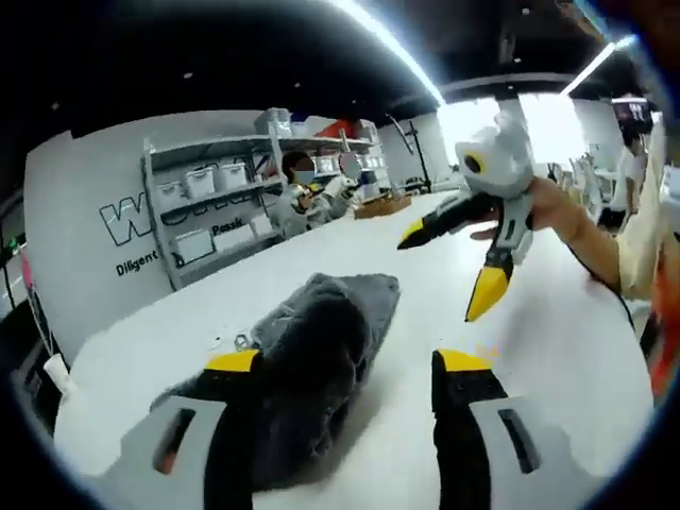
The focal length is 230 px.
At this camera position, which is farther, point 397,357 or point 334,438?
point 397,357

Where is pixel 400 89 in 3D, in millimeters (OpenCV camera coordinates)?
(1169, -3456, 3703)

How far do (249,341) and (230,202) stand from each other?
2.73 meters

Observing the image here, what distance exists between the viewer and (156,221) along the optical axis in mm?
1346

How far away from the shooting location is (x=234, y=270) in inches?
32.16

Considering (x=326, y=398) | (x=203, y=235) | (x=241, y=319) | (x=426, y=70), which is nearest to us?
(x=326, y=398)

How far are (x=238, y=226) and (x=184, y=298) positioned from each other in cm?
227.0

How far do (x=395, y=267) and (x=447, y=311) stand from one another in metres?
0.21

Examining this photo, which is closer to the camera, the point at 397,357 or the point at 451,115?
the point at 397,357

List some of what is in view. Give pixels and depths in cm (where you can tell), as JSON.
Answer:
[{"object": "shelves", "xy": [250, 189]}, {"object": "grey towel", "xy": [307, 355], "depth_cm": 14.2}, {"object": "white table", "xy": [542, 351]}]

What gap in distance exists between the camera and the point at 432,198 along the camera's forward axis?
59.03 inches

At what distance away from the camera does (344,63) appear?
7.913 ft

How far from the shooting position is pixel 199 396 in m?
0.06

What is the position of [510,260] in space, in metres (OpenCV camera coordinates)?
(0.146, 0.006, 0.159)

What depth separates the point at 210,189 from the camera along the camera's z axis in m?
1.78

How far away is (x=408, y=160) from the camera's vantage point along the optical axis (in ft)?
18.33

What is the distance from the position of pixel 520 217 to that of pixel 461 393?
189 mm

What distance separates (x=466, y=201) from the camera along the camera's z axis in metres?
0.24
